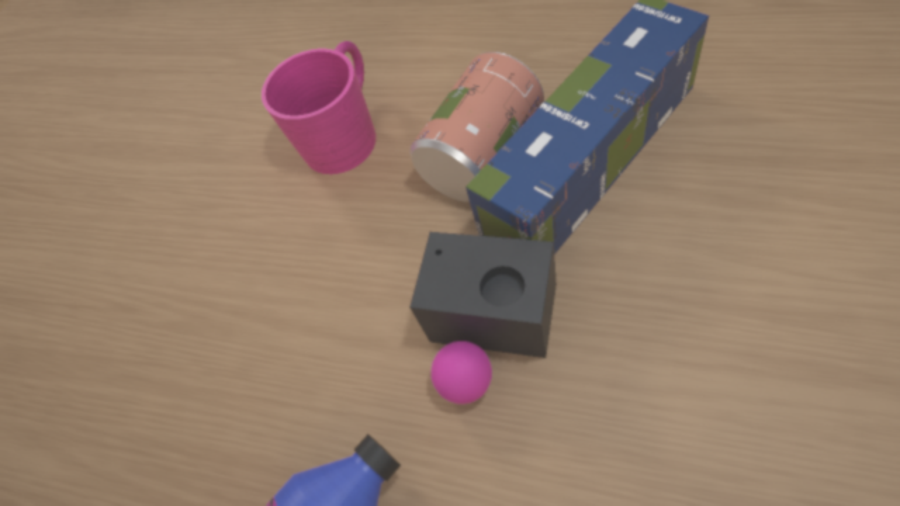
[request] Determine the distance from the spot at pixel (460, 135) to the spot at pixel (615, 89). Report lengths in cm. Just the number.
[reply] 12
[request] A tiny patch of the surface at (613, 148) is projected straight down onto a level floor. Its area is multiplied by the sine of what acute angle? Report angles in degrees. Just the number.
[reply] 0
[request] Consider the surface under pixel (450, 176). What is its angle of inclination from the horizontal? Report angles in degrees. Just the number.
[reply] 90
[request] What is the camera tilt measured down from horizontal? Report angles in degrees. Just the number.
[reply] 58
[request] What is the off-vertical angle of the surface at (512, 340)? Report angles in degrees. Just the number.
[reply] 0
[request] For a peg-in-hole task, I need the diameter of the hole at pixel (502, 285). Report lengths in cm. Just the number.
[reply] 3
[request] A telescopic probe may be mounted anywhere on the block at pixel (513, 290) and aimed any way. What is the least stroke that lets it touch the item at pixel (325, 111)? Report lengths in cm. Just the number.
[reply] 15
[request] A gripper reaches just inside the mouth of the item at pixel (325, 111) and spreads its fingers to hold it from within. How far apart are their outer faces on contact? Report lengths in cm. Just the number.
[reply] 8
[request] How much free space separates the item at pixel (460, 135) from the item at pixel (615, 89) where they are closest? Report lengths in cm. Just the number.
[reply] 1
